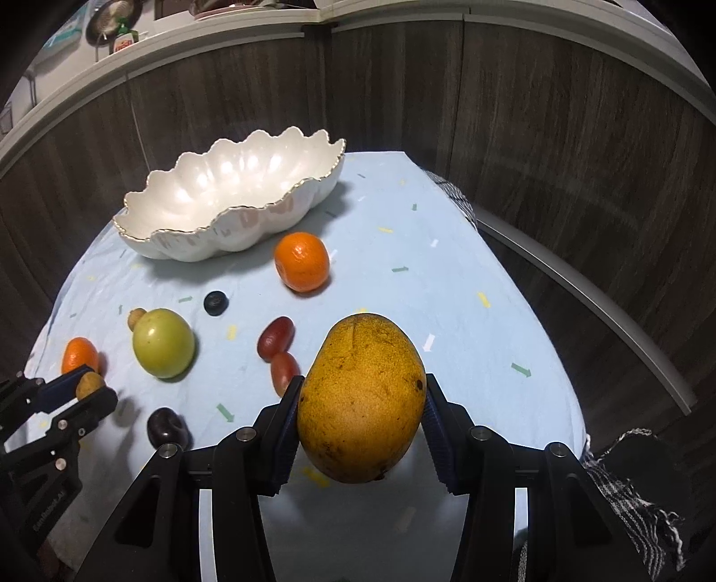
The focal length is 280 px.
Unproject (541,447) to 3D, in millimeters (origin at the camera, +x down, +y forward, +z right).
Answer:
(83, 123, 107)

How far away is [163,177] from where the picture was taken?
28.4 centimetres

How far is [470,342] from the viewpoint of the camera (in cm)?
17.6

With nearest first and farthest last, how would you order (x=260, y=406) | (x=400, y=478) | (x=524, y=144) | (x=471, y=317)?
(x=400, y=478) → (x=260, y=406) → (x=471, y=317) → (x=524, y=144)

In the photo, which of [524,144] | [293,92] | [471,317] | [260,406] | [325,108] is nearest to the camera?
[260,406]

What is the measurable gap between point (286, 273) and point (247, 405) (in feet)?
0.31

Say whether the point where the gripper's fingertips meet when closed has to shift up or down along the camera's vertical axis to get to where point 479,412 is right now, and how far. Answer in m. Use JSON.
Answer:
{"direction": "down", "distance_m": 0.025}

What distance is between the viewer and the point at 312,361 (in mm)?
171

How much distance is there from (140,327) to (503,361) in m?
0.24

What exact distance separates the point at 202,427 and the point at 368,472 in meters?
0.12

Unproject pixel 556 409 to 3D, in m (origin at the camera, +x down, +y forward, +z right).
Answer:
(0.065, 0.136, 0.126)

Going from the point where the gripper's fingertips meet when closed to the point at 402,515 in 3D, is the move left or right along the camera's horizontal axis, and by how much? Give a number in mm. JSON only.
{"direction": "right", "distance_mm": 19}

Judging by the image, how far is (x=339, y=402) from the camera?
8.7 centimetres

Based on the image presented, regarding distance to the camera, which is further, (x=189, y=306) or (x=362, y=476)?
(x=189, y=306)

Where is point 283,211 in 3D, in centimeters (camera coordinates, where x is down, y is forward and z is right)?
(-7.9, 21.1, -6.4)

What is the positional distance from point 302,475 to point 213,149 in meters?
0.44

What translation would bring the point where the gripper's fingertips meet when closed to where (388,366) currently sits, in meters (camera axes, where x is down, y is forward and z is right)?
(-0.016, -0.033, 0.008)

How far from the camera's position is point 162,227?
0.27 metres

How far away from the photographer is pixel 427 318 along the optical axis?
0.19m

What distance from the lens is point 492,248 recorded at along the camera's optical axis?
416 mm

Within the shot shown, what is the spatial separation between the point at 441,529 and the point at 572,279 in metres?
0.37

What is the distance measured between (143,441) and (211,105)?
594 mm

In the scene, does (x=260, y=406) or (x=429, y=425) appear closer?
(x=429, y=425)

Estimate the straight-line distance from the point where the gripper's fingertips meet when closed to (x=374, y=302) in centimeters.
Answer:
8.4

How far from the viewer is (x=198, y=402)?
149 mm

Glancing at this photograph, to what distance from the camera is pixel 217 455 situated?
0.06 meters

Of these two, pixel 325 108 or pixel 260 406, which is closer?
pixel 260 406
